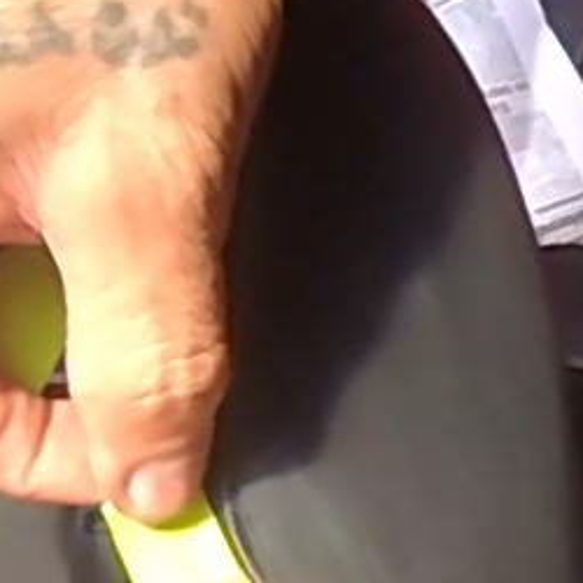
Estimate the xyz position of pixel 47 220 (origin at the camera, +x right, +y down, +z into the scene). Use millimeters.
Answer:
(-37, -11, 213)

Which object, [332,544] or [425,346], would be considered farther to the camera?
[425,346]

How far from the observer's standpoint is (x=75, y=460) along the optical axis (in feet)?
0.781

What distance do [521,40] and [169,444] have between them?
18.23 inches

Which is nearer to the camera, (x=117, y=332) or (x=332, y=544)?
(x=117, y=332)

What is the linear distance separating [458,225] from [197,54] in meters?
0.112

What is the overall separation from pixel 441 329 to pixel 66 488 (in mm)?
91

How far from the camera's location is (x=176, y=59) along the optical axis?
207mm

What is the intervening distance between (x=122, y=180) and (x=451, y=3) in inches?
18.53

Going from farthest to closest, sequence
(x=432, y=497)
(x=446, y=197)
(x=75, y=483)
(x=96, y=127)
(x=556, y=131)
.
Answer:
(x=556, y=131) > (x=446, y=197) > (x=432, y=497) > (x=75, y=483) > (x=96, y=127)

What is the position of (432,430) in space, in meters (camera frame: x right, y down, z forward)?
(0.029, 0.028, 0.280)

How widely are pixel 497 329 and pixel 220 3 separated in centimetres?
12.2

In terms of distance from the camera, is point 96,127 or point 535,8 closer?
point 96,127

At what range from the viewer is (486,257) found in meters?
0.307

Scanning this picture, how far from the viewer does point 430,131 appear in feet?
1.029

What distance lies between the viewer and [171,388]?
220mm

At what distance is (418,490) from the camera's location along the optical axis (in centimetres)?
27.2

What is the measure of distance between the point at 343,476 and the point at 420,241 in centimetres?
6.1

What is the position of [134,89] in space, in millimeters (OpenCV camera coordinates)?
(-23, -30, 206)

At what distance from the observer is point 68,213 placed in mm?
211

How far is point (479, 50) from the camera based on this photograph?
642mm

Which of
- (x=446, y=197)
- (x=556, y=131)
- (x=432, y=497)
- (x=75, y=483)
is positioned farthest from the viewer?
(x=556, y=131)

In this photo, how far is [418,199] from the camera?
0.995ft
